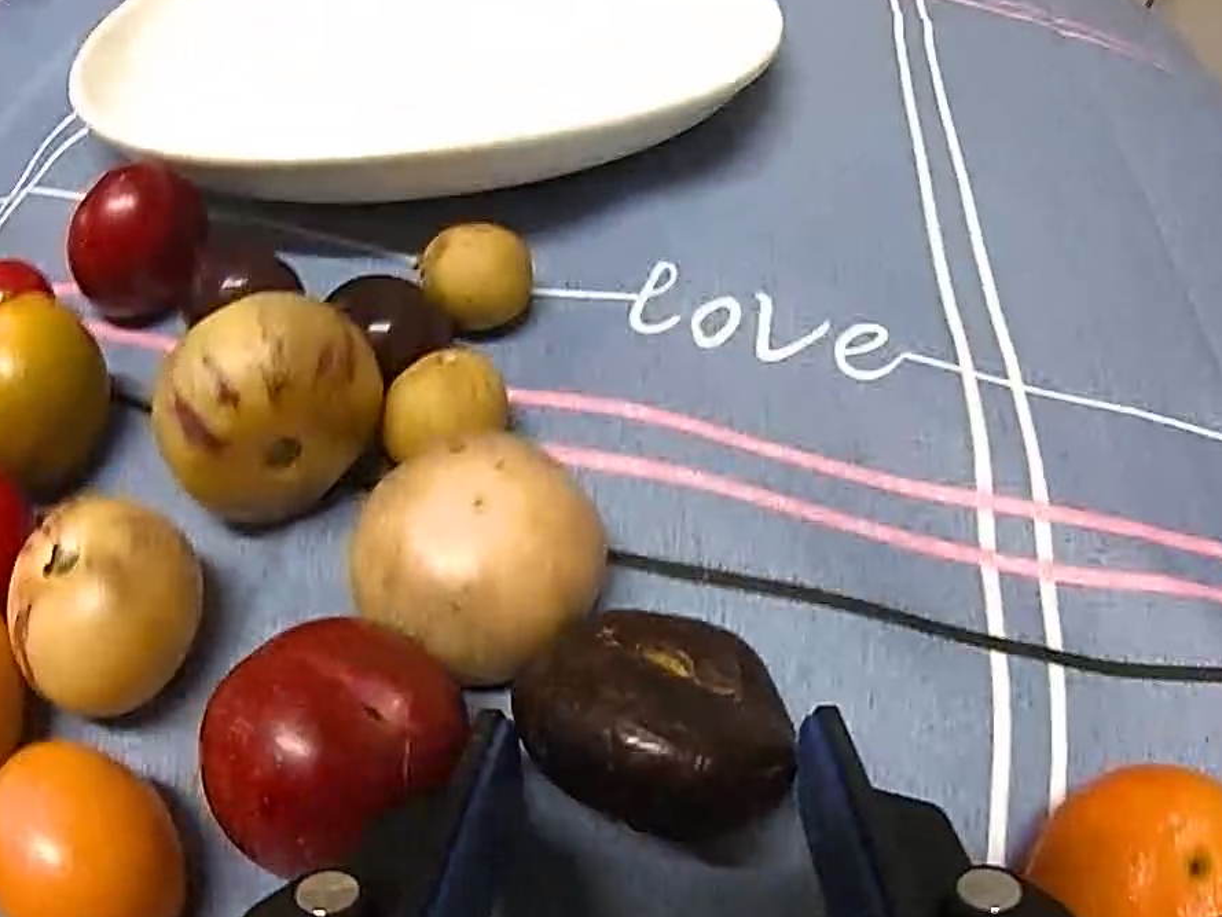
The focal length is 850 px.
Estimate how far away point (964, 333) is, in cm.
20.5
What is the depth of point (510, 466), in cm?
13.9
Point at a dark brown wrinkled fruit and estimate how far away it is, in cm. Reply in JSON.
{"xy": [657, 722], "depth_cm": 11.0}
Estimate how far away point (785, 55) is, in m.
0.29
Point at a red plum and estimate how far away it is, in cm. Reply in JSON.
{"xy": [327, 763], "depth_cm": 10.0}
